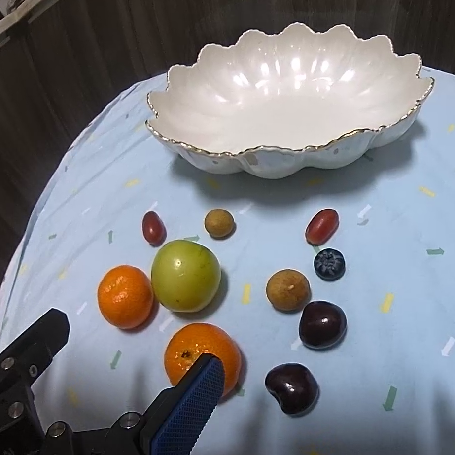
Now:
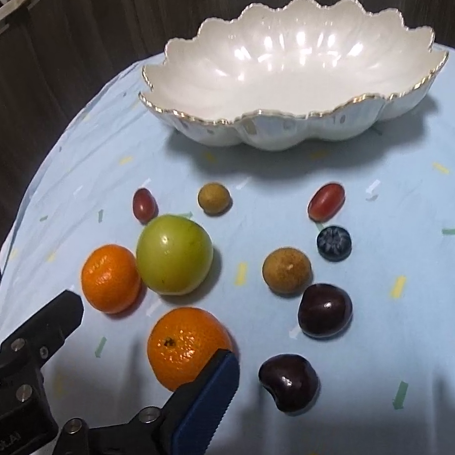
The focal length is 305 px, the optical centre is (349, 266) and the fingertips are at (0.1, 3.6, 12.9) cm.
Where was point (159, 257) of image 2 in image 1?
[174, 279]
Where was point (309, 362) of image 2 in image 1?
[309, 370]
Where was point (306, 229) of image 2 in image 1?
[305, 252]
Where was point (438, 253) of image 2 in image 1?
[423, 271]
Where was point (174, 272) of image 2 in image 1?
[187, 292]
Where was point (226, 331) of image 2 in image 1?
[235, 344]
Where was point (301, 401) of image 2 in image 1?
[303, 404]
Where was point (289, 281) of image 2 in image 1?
[290, 299]
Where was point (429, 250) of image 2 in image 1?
[415, 268]
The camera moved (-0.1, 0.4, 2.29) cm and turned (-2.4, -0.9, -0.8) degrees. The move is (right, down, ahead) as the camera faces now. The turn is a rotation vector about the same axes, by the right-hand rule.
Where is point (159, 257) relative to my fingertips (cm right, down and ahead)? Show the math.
Match in image 1: (174, 279)
Lens distortion: too large to triangulate
Depth ≈ 14.3 cm
Right of the camera ≈ -10.3 cm
Down from the camera ≈ -0.5 cm
Offset = (right, down, depth) − fingertips = (-10.3, -0.5, 14.3) − (0.1, 3.6, 12.9) = (-10.4, -4.1, 1.4) cm
Between the fingers? no
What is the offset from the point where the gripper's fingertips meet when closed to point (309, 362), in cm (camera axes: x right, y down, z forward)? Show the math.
Match in image 1: (309, 370)
Lens distortion: small
Corrected for the turn = (309, 370) rotated by (2.4, 0.9, 0.8) degrees = (313, 355)
Parallax in y = 355 − 362 = -7 px, too small to triangulate
Depth ≈ 14.8 cm
Right of the camera ≈ -2.0 cm
Down from the camera ≈ 4.9 cm
Offset = (right, down, depth) − fingertips = (-2.0, 4.9, 14.8) − (0.1, 3.6, 12.9) = (-2.1, 1.3, 1.9) cm
Between the fingers? maybe
